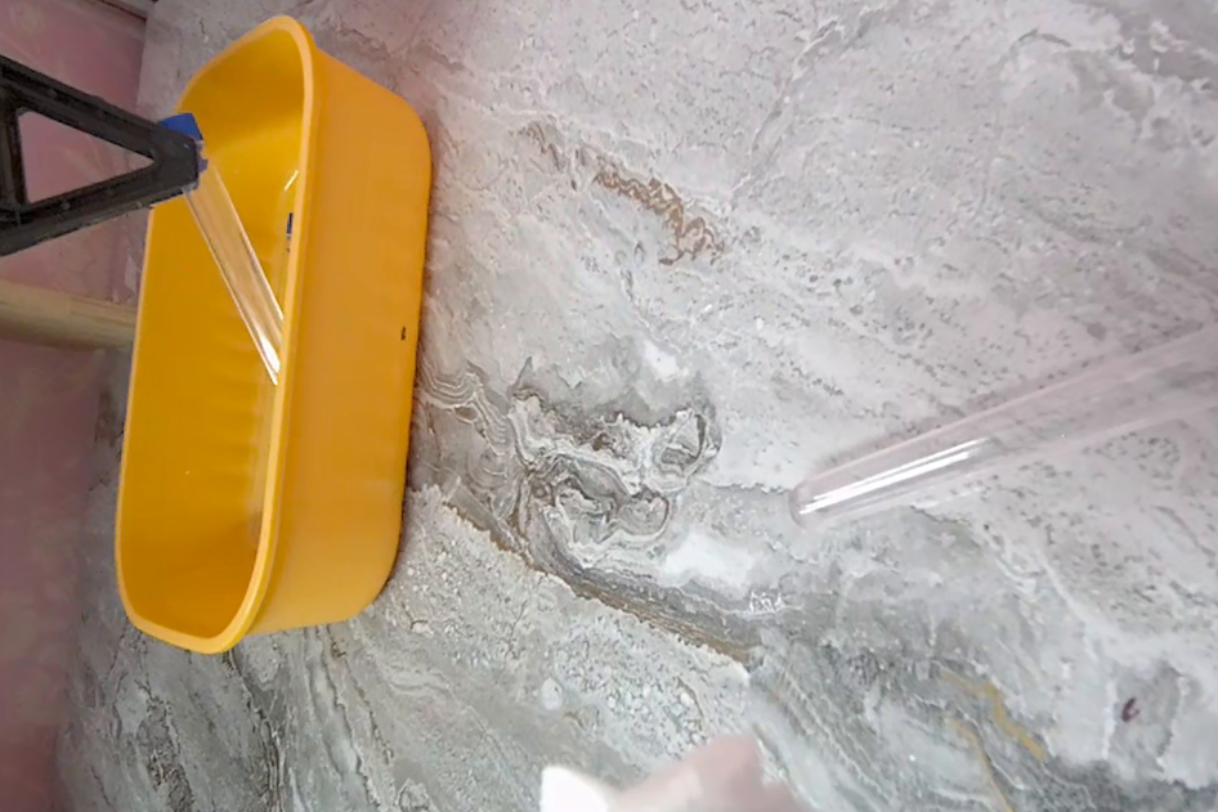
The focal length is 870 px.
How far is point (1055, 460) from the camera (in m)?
0.203
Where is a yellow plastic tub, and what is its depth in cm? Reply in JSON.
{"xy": [202, 561], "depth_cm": 43.0}
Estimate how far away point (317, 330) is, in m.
0.331
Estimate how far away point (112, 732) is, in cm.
57.7
